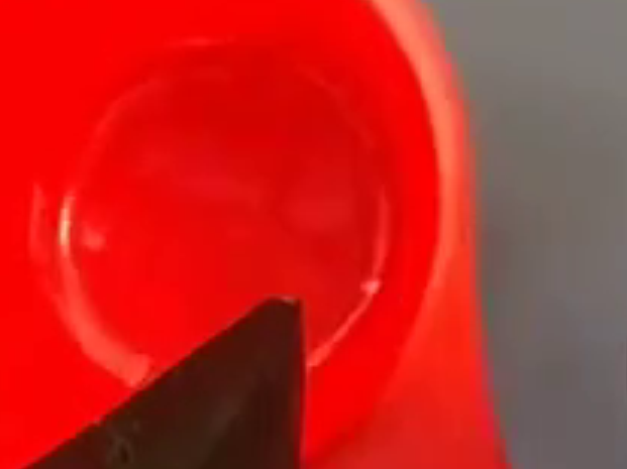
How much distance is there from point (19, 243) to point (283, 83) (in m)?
0.040

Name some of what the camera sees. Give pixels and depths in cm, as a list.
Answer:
- red measuring cup (116,207): 13.6 cm

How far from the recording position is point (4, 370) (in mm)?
124

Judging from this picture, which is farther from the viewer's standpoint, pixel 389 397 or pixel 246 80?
pixel 246 80

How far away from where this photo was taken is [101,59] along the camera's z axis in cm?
12.5

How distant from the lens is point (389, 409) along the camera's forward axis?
9.7 centimetres

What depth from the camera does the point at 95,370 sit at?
0.444ft

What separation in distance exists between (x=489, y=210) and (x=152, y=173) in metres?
0.050

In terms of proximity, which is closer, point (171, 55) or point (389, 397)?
point (389, 397)

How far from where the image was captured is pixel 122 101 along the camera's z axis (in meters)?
0.132

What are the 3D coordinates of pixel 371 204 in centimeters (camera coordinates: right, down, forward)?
(0.8, -0.4, 13.4)

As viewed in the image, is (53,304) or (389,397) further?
(53,304)

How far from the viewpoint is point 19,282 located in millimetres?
131

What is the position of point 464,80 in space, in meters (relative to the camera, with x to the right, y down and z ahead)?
(0.024, -0.025, 0.153)

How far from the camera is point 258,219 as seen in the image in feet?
0.447

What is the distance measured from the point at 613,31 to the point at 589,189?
2.6 centimetres

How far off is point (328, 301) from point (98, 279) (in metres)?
0.031

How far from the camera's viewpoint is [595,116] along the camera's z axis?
147 millimetres
